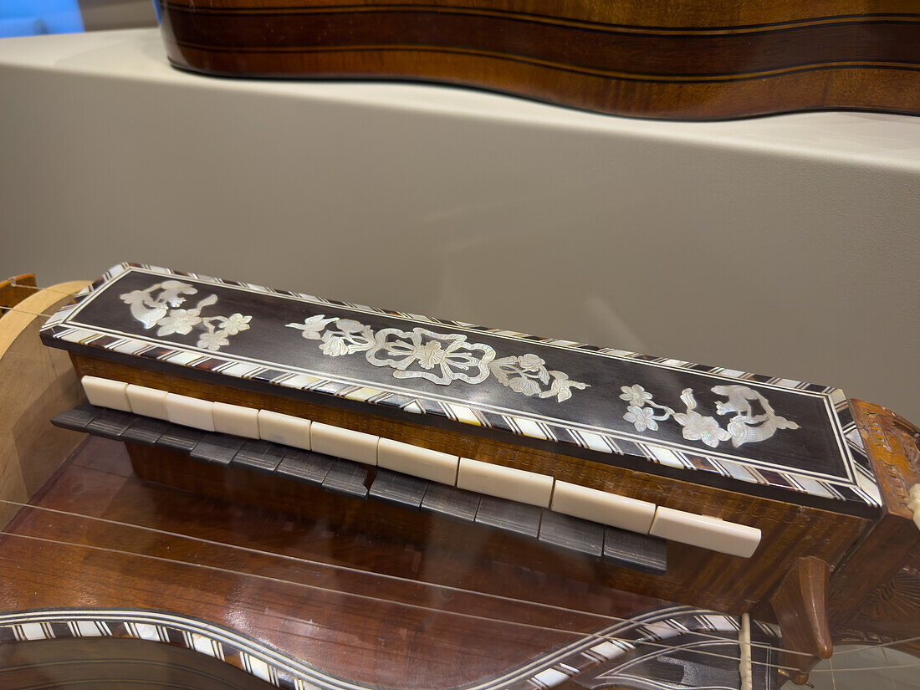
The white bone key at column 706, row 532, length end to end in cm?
Approximately 3.2 centimetres
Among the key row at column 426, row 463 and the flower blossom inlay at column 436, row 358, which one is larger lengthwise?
The key row
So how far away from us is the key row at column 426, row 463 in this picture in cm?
Approximately 24.3 centimetres
